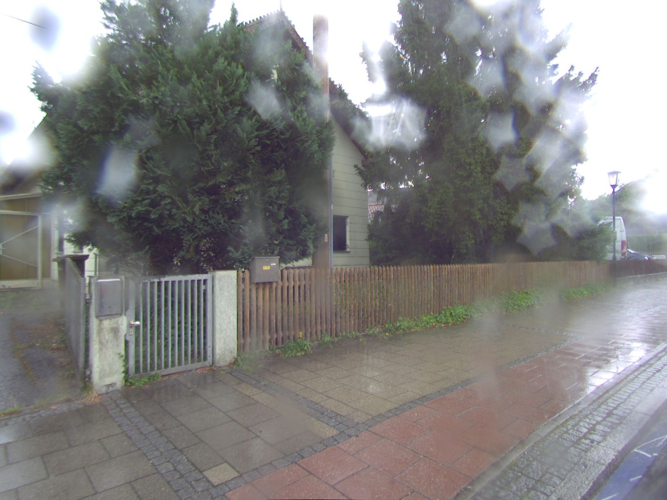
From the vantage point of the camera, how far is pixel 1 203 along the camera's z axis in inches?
414

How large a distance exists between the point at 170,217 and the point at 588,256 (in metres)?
14.4

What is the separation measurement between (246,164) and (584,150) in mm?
8271

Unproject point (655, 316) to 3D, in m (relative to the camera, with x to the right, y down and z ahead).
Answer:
(6.53, 1.29, 8.73)

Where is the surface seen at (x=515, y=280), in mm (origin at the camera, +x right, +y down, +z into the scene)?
(4340, 693, 10110)

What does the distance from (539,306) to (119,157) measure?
9.75 metres

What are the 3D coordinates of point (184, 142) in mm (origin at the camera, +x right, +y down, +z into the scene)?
(-1657, -1147, 4498)

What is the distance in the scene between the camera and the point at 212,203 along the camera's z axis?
4.97 m

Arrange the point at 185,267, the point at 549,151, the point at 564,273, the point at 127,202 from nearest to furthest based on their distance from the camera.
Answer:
the point at 127,202 → the point at 185,267 → the point at 549,151 → the point at 564,273

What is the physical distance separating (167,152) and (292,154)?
1.55m

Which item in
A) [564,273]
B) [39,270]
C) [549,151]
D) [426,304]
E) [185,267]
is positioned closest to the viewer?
[185,267]

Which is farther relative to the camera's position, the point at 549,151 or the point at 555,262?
the point at 555,262

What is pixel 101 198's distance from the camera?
183 inches

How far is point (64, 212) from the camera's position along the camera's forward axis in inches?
226

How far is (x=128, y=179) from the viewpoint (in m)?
4.56

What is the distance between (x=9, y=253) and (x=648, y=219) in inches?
1649

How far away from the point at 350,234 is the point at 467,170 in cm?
506

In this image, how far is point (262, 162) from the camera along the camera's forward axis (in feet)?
16.8

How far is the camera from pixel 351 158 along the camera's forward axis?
13.7 meters

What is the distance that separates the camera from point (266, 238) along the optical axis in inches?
217

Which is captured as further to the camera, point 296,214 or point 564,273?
point 564,273

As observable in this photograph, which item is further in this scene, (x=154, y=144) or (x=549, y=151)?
(x=549, y=151)

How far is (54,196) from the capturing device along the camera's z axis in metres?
5.40
